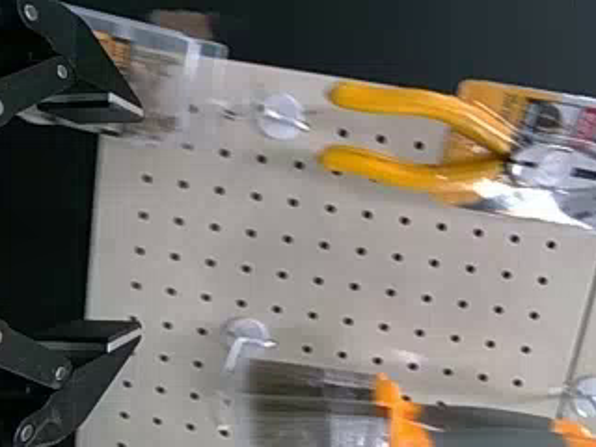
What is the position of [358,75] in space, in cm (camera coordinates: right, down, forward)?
(4.7, -11.3, 30.5)

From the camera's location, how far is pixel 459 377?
32.2cm

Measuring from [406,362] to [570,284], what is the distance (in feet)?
0.47

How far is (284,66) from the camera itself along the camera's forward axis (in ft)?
1.01

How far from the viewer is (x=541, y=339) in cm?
31.3

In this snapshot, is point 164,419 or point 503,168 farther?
point 164,419

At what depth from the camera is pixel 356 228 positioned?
313 millimetres

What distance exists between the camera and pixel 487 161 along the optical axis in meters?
0.21

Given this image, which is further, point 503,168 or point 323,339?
point 323,339

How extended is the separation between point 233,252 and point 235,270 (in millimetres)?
15

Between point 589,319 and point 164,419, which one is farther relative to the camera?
point 164,419

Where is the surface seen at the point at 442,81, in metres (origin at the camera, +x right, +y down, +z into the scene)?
(0.111, -0.109, 0.301)

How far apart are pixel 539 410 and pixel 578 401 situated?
0.03 m

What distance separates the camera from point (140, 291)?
334 millimetres

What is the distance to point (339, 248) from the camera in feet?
1.04

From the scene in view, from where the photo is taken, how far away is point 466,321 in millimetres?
316

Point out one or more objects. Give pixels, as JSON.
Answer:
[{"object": "paintbrush", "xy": [332, 410]}]

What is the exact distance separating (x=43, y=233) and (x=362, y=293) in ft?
0.88
